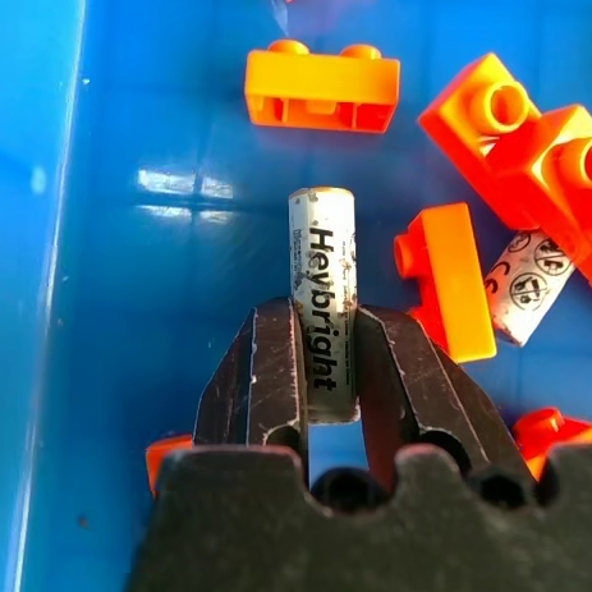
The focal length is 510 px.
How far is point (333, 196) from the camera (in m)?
0.11
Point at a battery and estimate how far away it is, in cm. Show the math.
Location: (321, 211)
Endpoints: (320, 187), (328, 422)
Apparent size = sqrt((328 - 320)^2 + (422 - 187)^2) = 235 px
Physical size ≈ 5.0 cm
Distance = focal length * physical size / apparent size = 510 * 5.0 / 235 = 10.9 cm
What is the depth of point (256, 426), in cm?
6.6
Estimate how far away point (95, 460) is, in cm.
10.7
